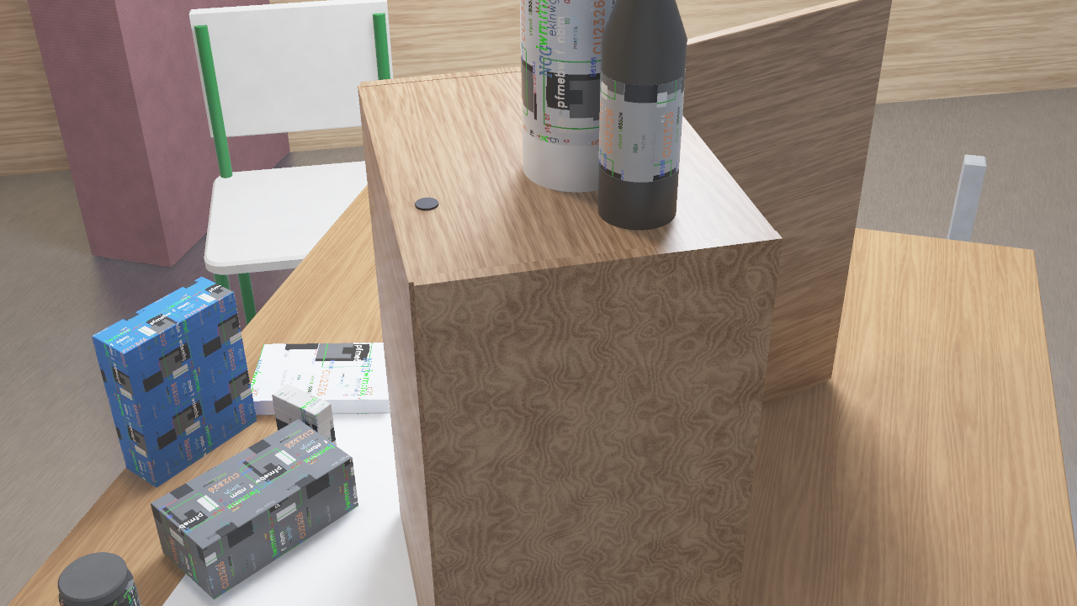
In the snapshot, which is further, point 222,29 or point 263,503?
point 222,29

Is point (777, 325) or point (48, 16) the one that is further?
point (48, 16)

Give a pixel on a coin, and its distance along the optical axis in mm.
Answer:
(427,204), 907 mm

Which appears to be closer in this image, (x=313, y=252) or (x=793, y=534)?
(x=793, y=534)

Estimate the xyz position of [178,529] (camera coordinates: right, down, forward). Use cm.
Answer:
(-39.1, 24.7, 127.9)

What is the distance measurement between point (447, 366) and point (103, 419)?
6.831 ft

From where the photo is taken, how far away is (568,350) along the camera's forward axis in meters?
0.873

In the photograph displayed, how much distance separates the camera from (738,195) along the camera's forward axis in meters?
0.918

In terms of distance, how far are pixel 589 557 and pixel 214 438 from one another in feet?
2.233

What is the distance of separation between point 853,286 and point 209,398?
0.974 metres

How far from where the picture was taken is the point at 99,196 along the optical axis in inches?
125.40

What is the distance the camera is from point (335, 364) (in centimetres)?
161.7

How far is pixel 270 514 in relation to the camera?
130.8cm

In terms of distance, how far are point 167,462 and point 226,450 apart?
3.26 inches

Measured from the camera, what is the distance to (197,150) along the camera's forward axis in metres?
3.298

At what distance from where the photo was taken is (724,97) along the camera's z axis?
49.14 inches

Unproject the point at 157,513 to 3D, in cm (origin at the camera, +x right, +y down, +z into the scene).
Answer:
(-42.4, 23.5, 130.8)

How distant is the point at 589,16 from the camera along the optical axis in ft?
2.778
